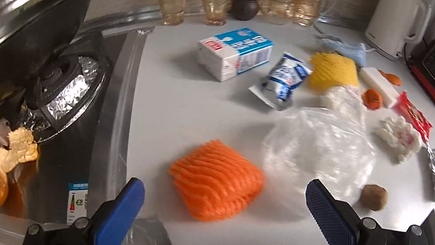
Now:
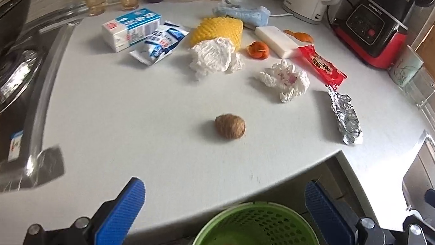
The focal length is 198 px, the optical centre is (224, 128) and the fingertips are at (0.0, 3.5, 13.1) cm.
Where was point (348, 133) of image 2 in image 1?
out of view
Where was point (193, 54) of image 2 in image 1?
[325, 103]
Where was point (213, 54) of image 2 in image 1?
[347, 106]
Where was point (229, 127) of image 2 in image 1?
[378, 201]
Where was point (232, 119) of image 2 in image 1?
[381, 193]
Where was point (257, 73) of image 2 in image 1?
[377, 128]
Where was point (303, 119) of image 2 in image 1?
[413, 180]
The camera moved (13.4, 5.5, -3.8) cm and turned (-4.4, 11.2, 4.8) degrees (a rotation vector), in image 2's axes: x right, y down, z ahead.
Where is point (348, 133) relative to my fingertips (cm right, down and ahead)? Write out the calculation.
In image 1: out of view, so can't triangulate
Depth ≈ 28.3 cm
Right of the camera ≈ 20.7 cm
Down from the camera ≈ 0.9 cm
From the fingertips = (right, down, depth) - fingertips = (20.7, 0.9, 28.3) - (0.0, 3.5, 13.1) = (20.7, -2.6, 15.2) cm
If I closed now, would that point be between the fingertips? no
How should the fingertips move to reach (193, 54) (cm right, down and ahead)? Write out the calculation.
In image 1: (325, 103)
Lens distortion: too large to triangulate
Depth ≈ 29.5 cm
Right of the camera ≈ -4.8 cm
Down from the camera ≈ -11.5 cm
From the fingertips = (right, down, depth) - fingertips = (-4.8, -11.5, 29.5) - (0.0, 3.5, 13.1) = (-4.8, -15.0, 16.4) cm
If I closed now, would that point be between the fingertips? no
